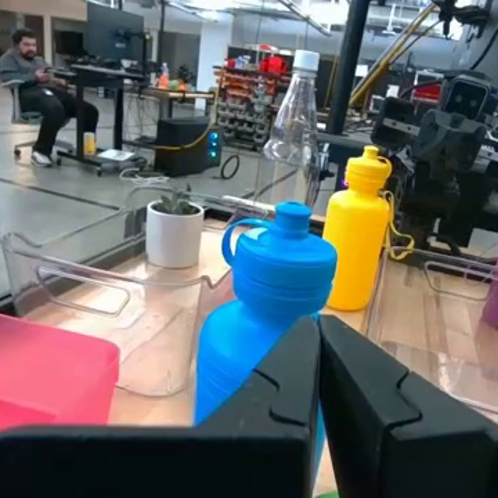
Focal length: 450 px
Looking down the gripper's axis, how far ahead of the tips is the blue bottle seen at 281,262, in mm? Looks like 76 mm.
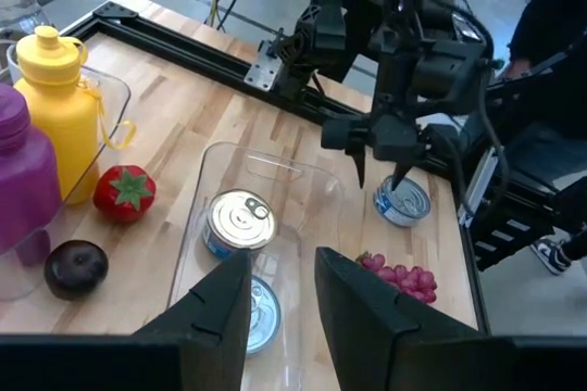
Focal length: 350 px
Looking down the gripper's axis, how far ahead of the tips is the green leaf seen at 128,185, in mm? Looks like 270 mm.
